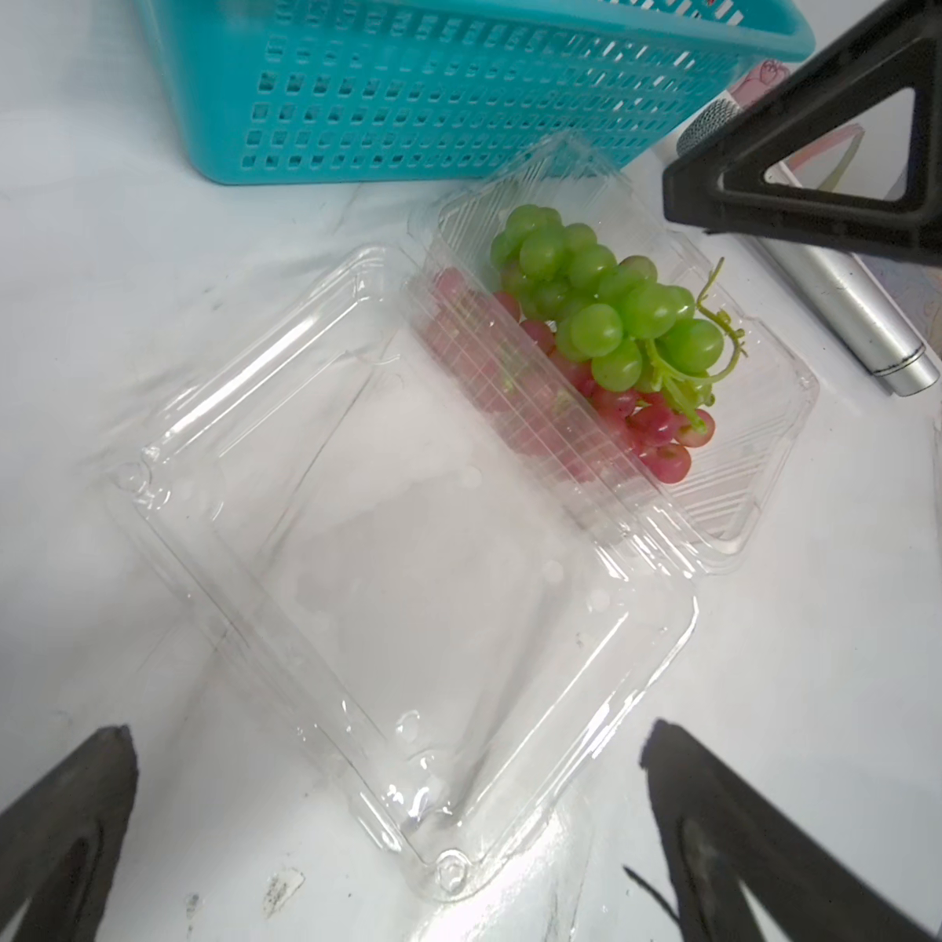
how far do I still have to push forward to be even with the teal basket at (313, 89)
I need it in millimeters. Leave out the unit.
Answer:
170
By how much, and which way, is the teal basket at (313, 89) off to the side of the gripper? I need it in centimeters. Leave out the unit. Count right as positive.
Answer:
-2.9
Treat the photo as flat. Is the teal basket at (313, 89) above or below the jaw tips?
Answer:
above
